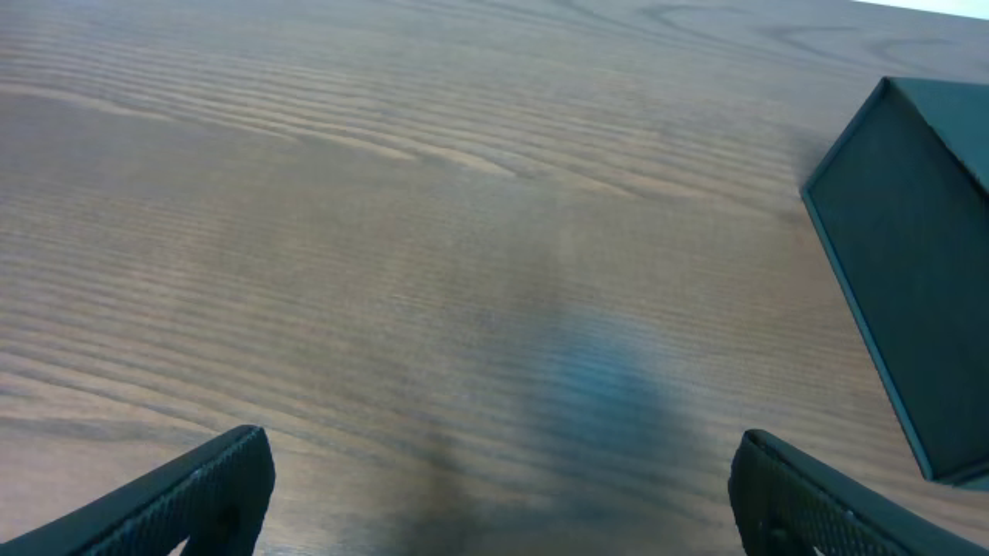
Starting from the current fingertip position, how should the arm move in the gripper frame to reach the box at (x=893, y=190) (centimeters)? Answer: right 19.5, up 0.4 and forward 16.8
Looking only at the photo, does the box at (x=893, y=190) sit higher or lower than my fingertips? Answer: higher
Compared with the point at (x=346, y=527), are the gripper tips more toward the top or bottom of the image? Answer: top
